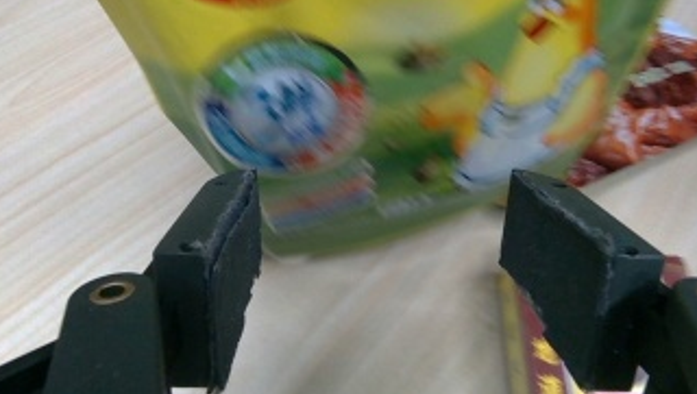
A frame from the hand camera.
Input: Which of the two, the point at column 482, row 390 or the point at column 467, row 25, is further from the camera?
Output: The point at column 482, row 390
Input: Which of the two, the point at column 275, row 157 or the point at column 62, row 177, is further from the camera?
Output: The point at column 62, row 177
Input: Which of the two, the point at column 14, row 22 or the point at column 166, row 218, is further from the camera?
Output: The point at column 14, row 22
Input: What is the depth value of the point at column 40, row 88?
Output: Around 23.6 cm
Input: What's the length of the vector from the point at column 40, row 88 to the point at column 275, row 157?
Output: Around 19.1 cm
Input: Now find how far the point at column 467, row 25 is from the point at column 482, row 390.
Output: Around 11.9 cm
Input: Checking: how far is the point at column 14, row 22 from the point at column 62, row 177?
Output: Around 12.7 cm
